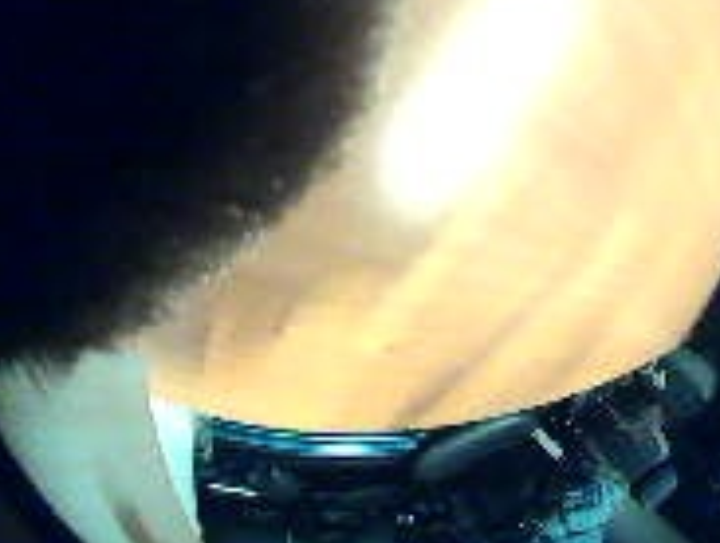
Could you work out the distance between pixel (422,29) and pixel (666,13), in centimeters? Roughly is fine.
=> Approx. 15 cm
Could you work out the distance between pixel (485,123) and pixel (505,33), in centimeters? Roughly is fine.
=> Approx. 3 cm
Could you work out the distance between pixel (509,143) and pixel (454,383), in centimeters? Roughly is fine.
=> Approx. 16 cm
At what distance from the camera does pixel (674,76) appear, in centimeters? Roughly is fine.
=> Approx. 7 cm
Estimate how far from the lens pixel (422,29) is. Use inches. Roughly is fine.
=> Approx. 3 in
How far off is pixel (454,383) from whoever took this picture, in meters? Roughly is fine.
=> Approx. 0.20 m
